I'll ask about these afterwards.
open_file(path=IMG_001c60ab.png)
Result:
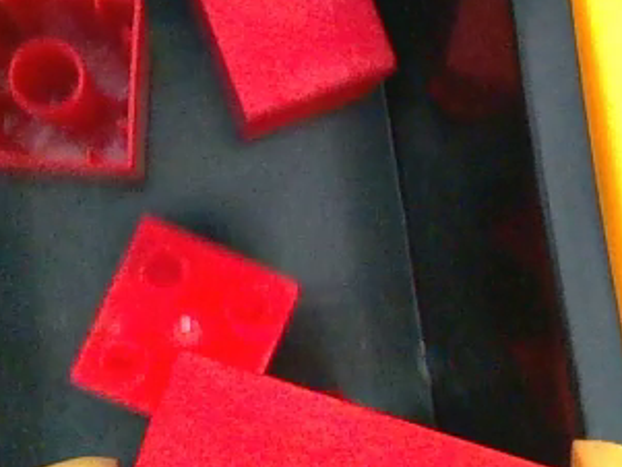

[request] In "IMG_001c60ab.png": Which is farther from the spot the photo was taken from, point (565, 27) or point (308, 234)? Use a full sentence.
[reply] Of point (565, 27) and point (308, 234), the more distant from the viewpoint is point (308, 234).
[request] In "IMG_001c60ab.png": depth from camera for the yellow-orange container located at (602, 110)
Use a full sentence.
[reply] The distance from the camera to the yellow-orange container located at (602, 110) is 0.115 m.
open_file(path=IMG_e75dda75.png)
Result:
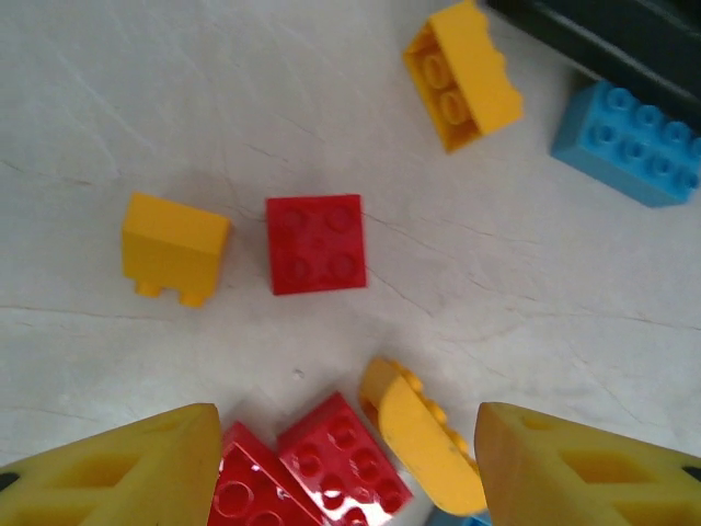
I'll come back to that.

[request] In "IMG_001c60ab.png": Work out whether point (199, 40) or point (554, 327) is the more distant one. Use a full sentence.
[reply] Between point (199, 40) and point (554, 327), the more distant from the lens is point (199, 40).
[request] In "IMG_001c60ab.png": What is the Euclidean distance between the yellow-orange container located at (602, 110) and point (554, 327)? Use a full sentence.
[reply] The distance separating the yellow-orange container located at (602, 110) and point (554, 327) is roughly 0.032 m.
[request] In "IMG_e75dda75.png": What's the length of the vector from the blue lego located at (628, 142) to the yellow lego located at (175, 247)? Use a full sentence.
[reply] Between the blue lego located at (628, 142) and the yellow lego located at (175, 247), the distance is 0.188 m.
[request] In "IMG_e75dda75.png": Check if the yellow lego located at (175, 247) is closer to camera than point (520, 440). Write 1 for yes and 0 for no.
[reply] 0
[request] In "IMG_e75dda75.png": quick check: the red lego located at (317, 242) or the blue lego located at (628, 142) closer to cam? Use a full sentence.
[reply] Weighing the red lego located at (317, 242) against the blue lego located at (628, 142) for camera distance, the nearer is the red lego.
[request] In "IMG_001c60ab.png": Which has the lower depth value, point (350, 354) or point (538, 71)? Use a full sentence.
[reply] Between point (350, 354) and point (538, 71), the one closer to the camera is point (538, 71).
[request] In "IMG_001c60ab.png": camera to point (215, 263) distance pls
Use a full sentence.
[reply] The camera sees point (215, 263) at a depth of 0.146 m.
